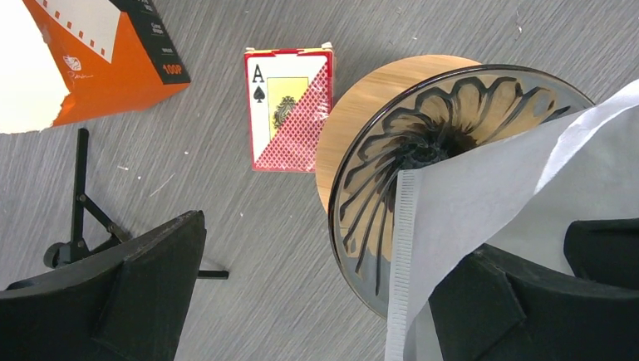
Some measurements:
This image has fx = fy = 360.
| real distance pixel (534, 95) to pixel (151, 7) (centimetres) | 27.1 |
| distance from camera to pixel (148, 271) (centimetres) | 9.9 |
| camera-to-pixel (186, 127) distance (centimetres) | 30.7 |
